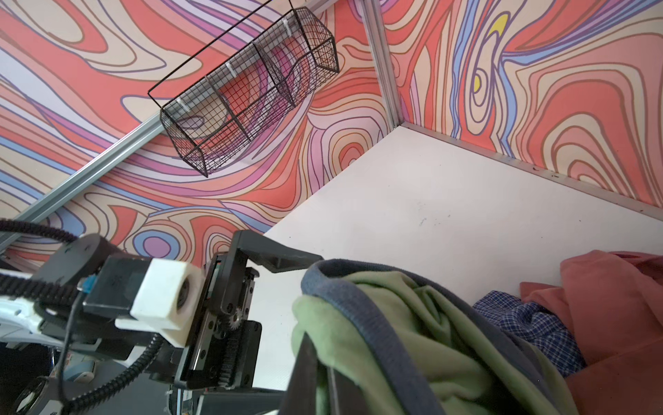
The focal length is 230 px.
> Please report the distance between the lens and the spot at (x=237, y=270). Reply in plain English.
The spot at (x=237, y=270) has a depth from the camera of 21.0 centimetres.
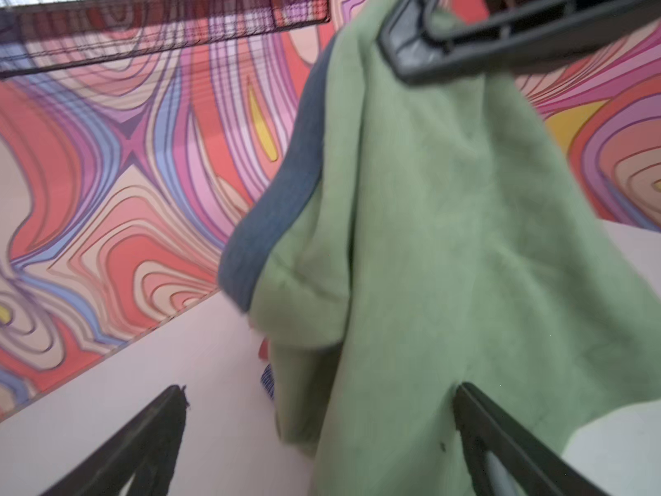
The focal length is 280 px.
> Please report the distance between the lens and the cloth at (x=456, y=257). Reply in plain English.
The cloth at (x=456, y=257) has a depth from the camera of 9.2 centimetres.
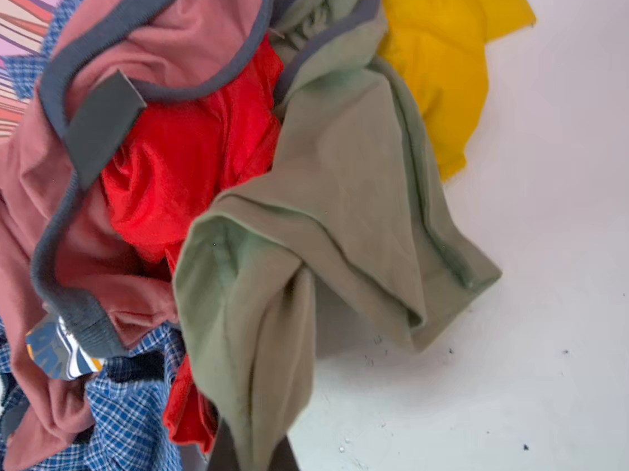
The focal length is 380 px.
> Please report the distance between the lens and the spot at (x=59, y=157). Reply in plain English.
The spot at (x=59, y=157) has a depth from the camera of 17.8 centimetres.
